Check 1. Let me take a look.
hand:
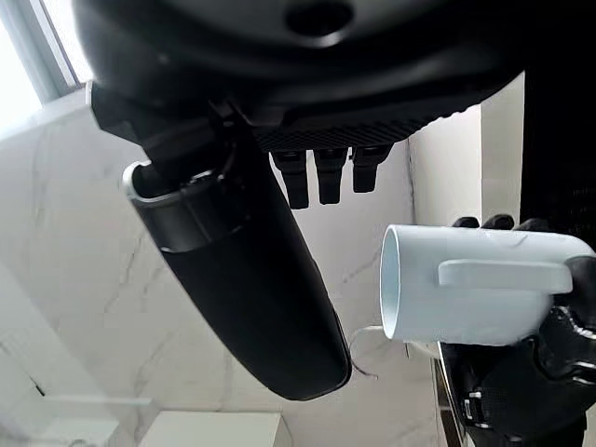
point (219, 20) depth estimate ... 4 cm
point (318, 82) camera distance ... 5 cm
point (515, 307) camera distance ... 16 cm
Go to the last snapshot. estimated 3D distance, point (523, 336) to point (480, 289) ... 4 cm
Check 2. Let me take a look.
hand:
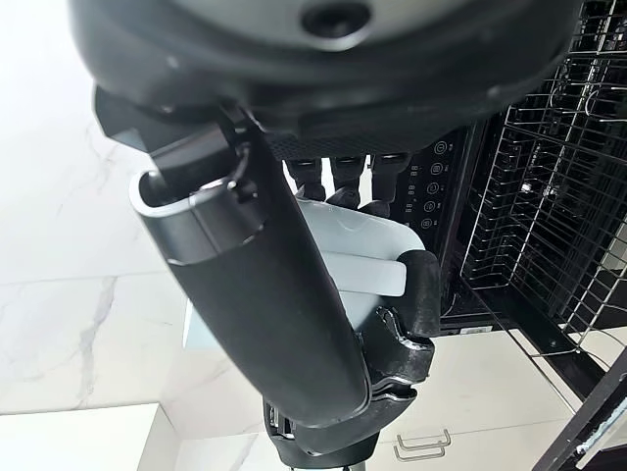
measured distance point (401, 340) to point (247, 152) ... 8 cm
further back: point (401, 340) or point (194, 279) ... point (401, 340)
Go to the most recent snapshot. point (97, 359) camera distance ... 74 cm
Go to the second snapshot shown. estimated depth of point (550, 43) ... 4 cm
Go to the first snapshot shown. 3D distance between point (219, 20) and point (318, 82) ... 2 cm
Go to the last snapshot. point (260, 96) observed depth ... 5 cm
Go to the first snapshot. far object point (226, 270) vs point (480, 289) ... point (480, 289)
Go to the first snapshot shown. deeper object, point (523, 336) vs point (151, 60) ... point (523, 336)
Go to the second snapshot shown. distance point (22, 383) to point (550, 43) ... 114 cm
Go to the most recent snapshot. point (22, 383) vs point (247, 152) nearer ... point (247, 152)
